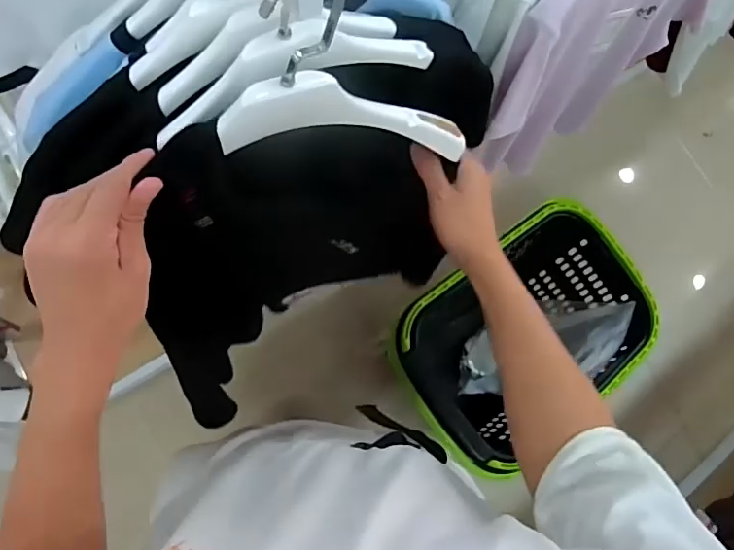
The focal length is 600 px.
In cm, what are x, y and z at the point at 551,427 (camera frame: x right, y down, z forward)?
(14.7, 11.9, 44.7)

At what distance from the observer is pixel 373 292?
156.1 centimetres

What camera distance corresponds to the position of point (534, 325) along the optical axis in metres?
0.487

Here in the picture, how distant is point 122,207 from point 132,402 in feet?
3.392

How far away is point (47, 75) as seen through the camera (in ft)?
1.432

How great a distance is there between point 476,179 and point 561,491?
0.936ft

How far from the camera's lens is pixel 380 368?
1414mm

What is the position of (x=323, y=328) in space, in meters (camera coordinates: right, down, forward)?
(-0.106, 0.132, 1.463)

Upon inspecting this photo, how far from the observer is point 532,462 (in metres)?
0.458

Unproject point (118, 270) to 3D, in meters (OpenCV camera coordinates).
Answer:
(-0.145, -0.003, 0.329)

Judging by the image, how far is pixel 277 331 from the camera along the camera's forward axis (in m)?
1.448

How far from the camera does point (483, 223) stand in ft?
1.753

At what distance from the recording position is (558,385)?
457 mm

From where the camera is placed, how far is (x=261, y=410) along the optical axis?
132.5cm
